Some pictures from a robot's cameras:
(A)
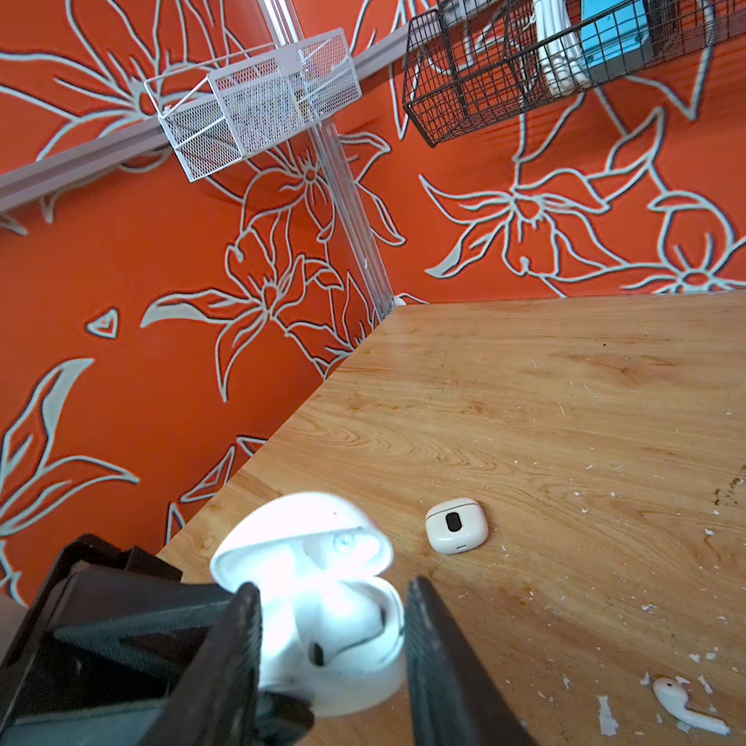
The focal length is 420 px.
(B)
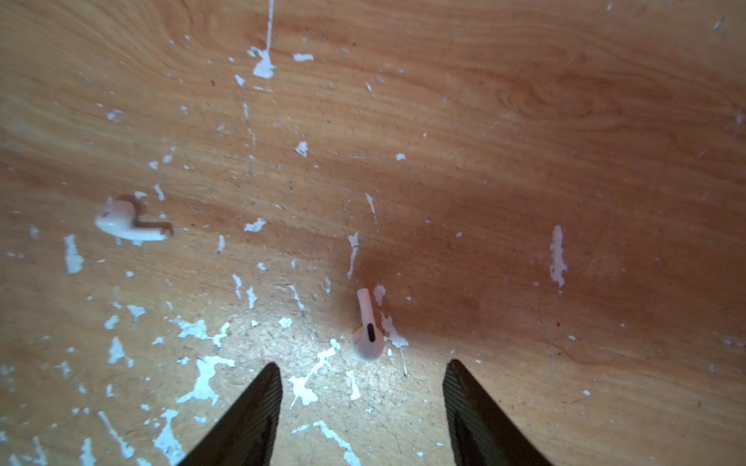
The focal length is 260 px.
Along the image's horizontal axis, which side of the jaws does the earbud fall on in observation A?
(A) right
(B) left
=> (A)
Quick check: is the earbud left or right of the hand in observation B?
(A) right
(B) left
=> (B)
